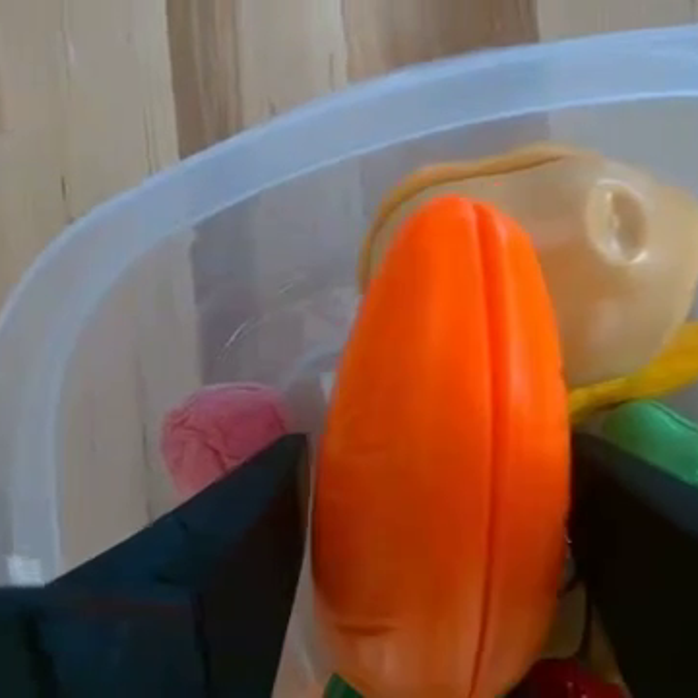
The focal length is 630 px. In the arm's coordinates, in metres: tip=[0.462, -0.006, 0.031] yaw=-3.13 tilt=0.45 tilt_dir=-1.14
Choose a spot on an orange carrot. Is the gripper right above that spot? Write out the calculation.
Orange carrot: pixel (441, 483)
Spot straight below the gripper: (439, 457)
Gap right in the picture: about 0.003 m
Gap up in the picture: about 0.000 m
Picture right, in the arm's axes = (cos(yaw), sin(yaw)) = (cos(-3.13), sin(-3.13)) = (-1.000, -0.012)
Picture up, in the arm's axes = (-sin(yaw), cos(yaw)) = (0.012, -1.000)
Move = gap right * picture right + gap up * picture up = 0.003 * (-1.000, -0.012) + 0.000 * (0.012, -1.000) = (-0.003, 0.000) m
Goal = tip + move = (0.462, -0.006) + (-0.003, 0.000) = (0.459, -0.006) m
Length of the move = sqrt((-0.003)^2 + 0.000^2) = 0.003 m
Lined up (within 0.02 m)? 0.003 < 0.02, so yes
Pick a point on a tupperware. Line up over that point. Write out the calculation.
Tupperware: pixel (187, 293)
Spot straight below the gripper: (439, 457)
Gap right in the picture: about -0.071 m
Gap up in the picture: about 0.036 m
Picture right, in the arm's axes = (cos(yaw), sin(yaw)) = (cos(-3.13), sin(-3.13)) = (-1.000, -0.012)
Picture up, in the arm's axes = (-sin(yaw), cos(yaw)) = (0.012, -1.000)
Move = gap right * picture right + gap up * picture up = -0.071 * (-1.000, -0.012) + 0.036 * (0.012, -1.000) = (0.071, -0.035) m
Goal = tip + move = (0.462, -0.006) + (0.071, -0.035) = (0.533, -0.041) m
Length of the move = sqrt(0.071^2 + (-0.035)^2) = 0.079 m
Already lined up (within 0.02 m)? 0.079 >= 0.02, so no
